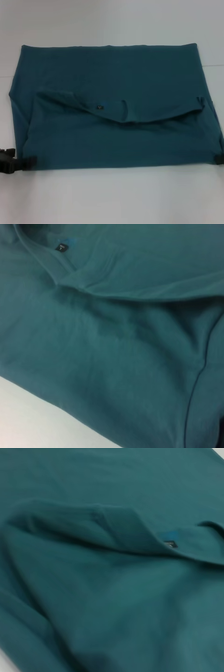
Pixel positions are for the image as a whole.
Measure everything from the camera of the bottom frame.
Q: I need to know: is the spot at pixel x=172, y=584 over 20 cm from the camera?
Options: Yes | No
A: Yes
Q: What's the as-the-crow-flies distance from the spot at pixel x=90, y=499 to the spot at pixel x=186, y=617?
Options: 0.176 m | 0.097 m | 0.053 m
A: 0.176 m
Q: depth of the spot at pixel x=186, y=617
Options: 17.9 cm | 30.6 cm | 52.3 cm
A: 30.6 cm
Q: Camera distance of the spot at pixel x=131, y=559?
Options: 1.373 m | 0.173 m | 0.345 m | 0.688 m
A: 0.345 m
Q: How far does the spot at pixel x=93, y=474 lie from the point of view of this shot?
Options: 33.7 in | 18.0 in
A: 18.0 in
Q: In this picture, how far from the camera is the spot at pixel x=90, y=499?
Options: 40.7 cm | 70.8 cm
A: 40.7 cm
